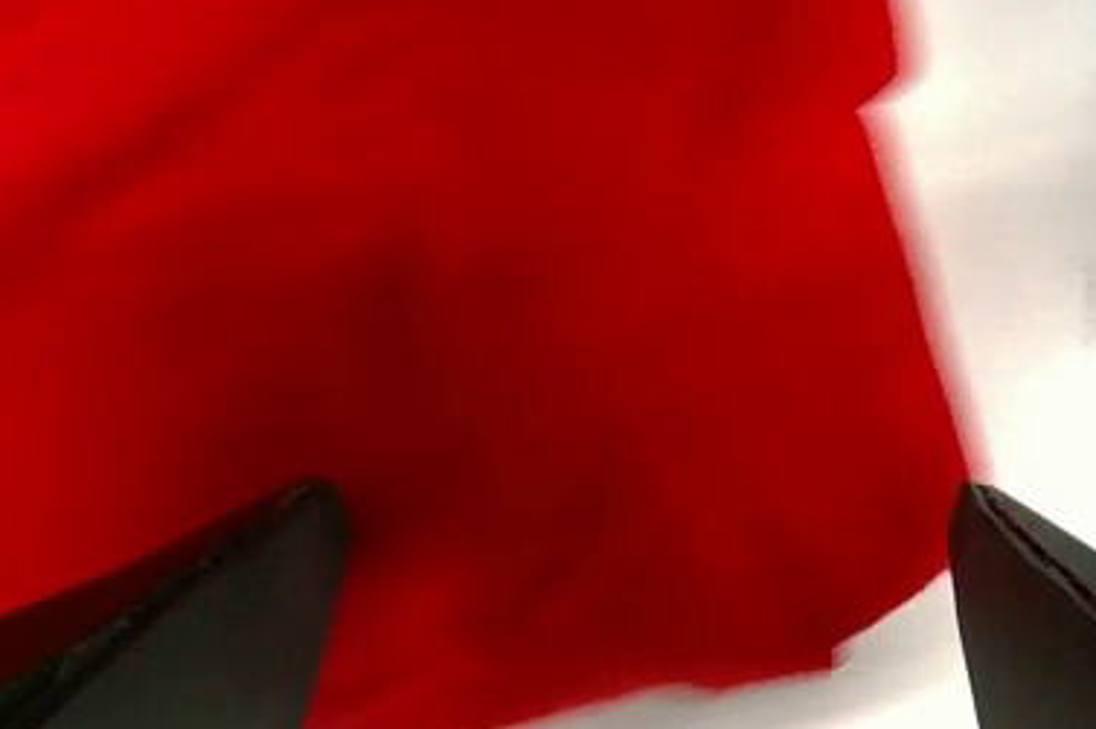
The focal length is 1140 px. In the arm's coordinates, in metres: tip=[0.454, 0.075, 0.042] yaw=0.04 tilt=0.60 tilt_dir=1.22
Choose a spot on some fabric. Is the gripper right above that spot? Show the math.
Fabric: at (338, 76)
Where the gripper would land: (614, 450)
Offset right in the picture ≈ -0.035 m
Offset up in the picture ≈ 0.054 m
Picture right, in the arm's axes = (cos(yaw), sin(yaw)) = (cos(0.04), sin(0.04)) = (0.999, 0.040)
Picture up, in the arm's axes = (-sin(yaw), cos(yaw)) = (-0.040, 0.999)
Move = offset right · picture right + offset up · picture up = -0.035 · (0.999, 0.040) + 0.054 · (-0.040, 0.999) = (-0.037, 0.053) m
New position = tip + move = (0.454, 0.075) + (-0.037, 0.053) = (0.417, 0.128) m
Length of the move = √((-0.037)² + 0.053²) = 0.065 m
Lined up (within 0.02 m)? 0.065 ≥ 0.02, so no
